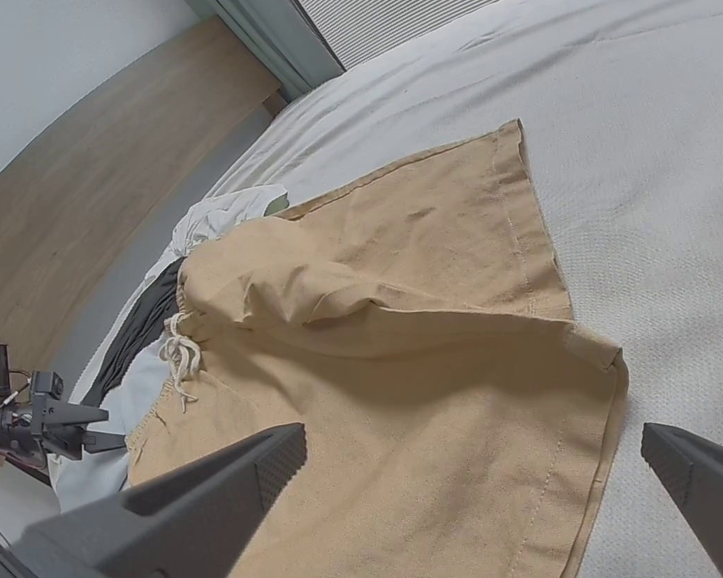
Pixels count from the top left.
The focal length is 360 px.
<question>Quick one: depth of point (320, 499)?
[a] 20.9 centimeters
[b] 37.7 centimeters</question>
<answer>a</answer>
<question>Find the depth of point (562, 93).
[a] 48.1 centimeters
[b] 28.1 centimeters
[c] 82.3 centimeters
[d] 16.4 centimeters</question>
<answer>b</answer>
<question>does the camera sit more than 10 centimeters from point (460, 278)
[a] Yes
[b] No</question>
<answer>a</answer>
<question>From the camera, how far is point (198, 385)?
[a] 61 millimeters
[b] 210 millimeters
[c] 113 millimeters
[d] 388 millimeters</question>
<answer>d</answer>
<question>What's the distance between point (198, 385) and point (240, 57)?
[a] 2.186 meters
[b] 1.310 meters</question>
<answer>b</answer>
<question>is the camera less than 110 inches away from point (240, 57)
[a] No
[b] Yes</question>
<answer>b</answer>
